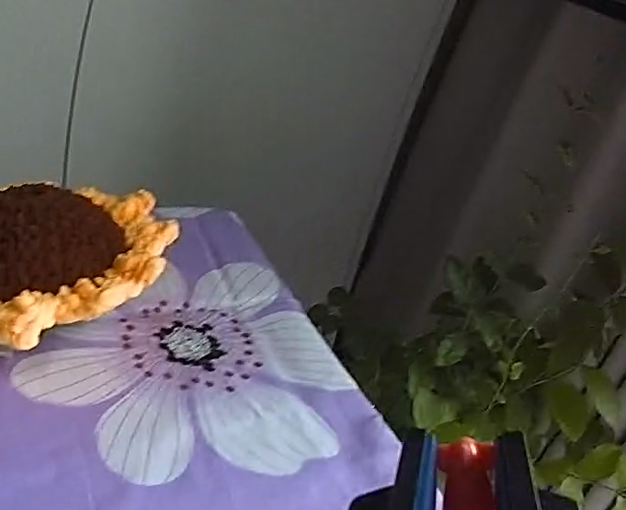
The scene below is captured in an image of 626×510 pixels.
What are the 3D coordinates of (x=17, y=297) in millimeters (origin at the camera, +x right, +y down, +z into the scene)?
(-180, 20, 306)

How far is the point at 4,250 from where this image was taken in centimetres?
32.5

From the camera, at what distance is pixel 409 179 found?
1005mm

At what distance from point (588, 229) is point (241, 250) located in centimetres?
46.2

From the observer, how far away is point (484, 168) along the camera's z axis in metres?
0.85

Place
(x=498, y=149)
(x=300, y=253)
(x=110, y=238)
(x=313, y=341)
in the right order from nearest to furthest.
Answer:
(x=110, y=238) < (x=313, y=341) < (x=498, y=149) < (x=300, y=253)

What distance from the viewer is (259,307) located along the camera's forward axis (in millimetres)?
470

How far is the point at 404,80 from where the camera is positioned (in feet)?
2.89

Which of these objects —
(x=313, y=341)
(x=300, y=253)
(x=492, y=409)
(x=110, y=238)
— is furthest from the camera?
(x=300, y=253)

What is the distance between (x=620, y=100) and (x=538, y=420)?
0.44m

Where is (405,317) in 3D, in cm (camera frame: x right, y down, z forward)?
(17.1, 11.4, 102.7)

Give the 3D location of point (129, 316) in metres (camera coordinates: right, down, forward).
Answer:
(-0.142, 0.042, 0.413)

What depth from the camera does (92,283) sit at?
0.34 meters

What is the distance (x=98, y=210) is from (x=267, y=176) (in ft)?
1.63

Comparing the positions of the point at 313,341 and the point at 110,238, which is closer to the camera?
the point at 110,238

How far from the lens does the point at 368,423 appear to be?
0.38 m

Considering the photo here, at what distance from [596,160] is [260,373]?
52.9cm

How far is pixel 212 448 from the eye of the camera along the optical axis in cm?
32.9

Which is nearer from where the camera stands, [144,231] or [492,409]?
[144,231]

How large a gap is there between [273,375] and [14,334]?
0.19 meters

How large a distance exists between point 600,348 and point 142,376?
56.7cm

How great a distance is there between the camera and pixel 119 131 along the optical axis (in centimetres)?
71.8

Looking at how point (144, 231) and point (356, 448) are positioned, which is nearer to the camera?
point (356, 448)
